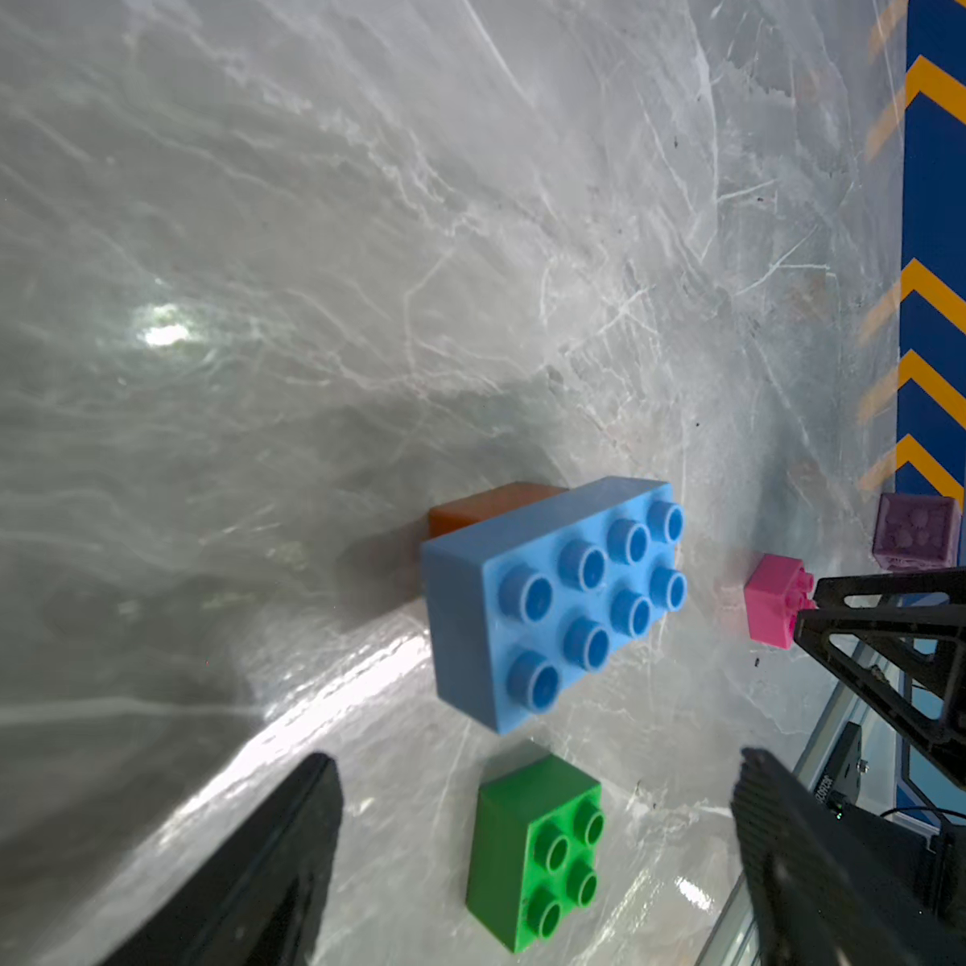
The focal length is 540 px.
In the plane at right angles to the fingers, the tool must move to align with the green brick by 0.2 cm left and 5.5 cm down.
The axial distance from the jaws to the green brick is 2.1 cm.
